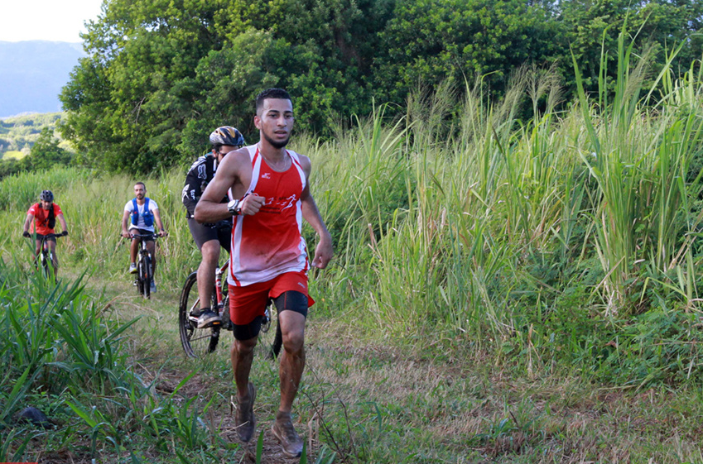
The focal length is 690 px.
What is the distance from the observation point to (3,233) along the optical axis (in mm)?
10829

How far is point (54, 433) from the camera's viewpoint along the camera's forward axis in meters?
3.44

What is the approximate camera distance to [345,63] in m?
23.9

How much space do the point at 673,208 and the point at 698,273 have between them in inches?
22.9

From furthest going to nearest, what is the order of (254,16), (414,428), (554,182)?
(254,16) → (554,182) → (414,428)

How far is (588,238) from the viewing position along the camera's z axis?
5973mm

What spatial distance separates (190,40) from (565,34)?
1306 cm

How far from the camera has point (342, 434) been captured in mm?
4057

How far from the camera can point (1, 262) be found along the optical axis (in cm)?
529

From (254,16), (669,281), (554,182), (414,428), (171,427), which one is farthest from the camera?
(254,16)

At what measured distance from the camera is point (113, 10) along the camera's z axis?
2542 centimetres

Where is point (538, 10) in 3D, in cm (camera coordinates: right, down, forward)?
(659, -783, 2441)

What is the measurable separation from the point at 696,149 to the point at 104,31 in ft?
81.0

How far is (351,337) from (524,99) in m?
3.35

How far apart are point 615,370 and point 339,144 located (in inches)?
243

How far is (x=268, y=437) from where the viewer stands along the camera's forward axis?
4.14 meters

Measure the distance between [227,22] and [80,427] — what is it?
70.4ft

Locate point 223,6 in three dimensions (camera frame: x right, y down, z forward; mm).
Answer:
(-4351, -7662, 23206)

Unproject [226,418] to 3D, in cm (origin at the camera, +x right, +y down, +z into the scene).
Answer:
(-79, 117, 434)

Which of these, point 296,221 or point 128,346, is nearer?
point 296,221

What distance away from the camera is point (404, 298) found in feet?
22.5

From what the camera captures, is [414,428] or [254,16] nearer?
[414,428]

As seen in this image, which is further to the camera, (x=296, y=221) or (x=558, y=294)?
(x=558, y=294)
